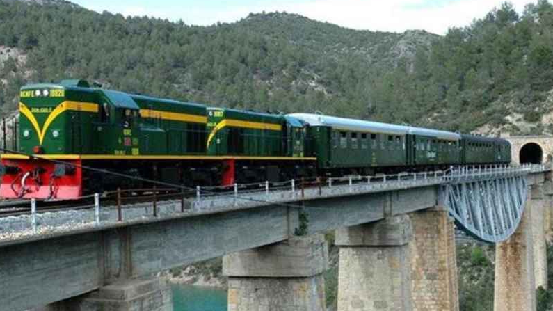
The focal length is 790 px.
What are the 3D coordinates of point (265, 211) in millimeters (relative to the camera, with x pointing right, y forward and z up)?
(-295, 21014, -1493)

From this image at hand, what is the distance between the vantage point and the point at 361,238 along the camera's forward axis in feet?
100

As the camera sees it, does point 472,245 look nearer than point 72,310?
No

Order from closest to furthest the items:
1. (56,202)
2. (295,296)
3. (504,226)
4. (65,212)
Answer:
(65,212), (56,202), (295,296), (504,226)

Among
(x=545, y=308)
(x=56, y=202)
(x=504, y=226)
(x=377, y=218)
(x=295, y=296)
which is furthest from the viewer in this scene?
(x=545, y=308)

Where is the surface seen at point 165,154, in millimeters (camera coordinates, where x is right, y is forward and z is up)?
(-2873, 20525, 17)

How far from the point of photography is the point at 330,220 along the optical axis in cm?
2529

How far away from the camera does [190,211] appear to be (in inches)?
655

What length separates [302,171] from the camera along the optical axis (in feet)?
98.7

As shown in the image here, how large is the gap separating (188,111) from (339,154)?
10.6 m

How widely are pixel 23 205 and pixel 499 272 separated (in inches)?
1794

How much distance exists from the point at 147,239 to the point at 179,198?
147 inches

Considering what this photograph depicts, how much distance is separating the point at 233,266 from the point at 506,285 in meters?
38.2

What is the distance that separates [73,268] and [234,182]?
38.0 feet

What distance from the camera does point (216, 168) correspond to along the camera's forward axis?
77.5ft

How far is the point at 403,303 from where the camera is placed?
2988cm

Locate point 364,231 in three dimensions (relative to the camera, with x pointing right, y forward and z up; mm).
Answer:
(3382, 30575, -2926)

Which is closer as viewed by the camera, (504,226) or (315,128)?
(315,128)

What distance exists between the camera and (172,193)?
65.4 ft

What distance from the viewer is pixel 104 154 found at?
58.9 feet

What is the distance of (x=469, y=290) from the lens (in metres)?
65.8

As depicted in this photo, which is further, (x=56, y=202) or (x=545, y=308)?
(x=545, y=308)

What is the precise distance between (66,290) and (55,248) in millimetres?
770
